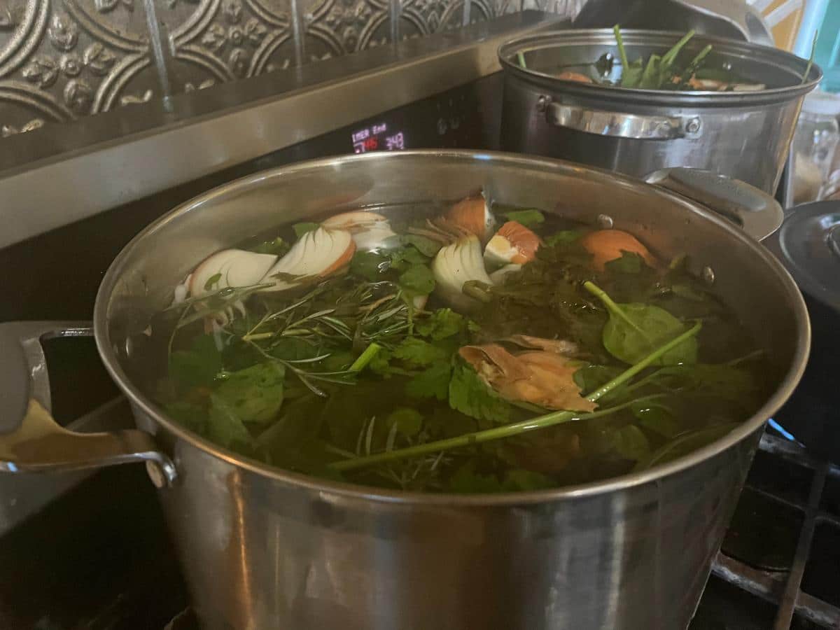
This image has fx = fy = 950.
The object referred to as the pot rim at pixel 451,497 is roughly 325 millimetres long.
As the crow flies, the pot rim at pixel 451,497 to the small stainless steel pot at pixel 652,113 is 397 millimetres.
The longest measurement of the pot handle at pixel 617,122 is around 120 millimetres.
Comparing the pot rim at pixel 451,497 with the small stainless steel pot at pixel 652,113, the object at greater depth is the small stainless steel pot.
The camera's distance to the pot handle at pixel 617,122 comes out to 699 millimetres.
